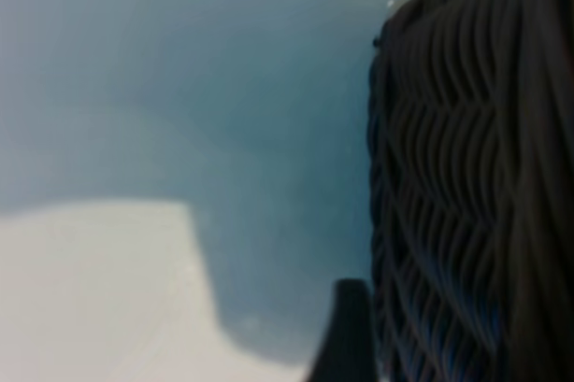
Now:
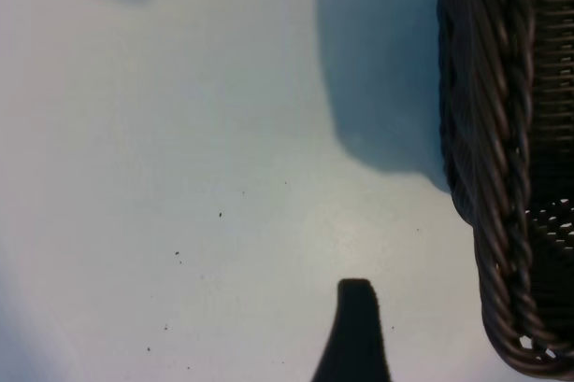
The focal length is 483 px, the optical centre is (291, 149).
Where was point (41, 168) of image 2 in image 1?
out of view
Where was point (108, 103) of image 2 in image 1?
out of view
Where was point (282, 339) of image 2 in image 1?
out of view
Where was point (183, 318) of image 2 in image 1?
out of view
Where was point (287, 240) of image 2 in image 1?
out of view
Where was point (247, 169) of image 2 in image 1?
out of view
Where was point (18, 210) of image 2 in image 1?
out of view
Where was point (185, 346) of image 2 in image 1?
out of view
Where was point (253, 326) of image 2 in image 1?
out of view
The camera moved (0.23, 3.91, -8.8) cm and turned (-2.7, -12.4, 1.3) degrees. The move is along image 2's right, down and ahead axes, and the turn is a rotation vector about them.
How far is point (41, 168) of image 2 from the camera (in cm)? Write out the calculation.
Same point in image 1: out of view, so can't triangulate
Depth ≈ 17.1 cm
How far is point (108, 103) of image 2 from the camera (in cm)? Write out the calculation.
Same point in image 1: out of view, so can't triangulate
Depth ≈ 17.0 cm
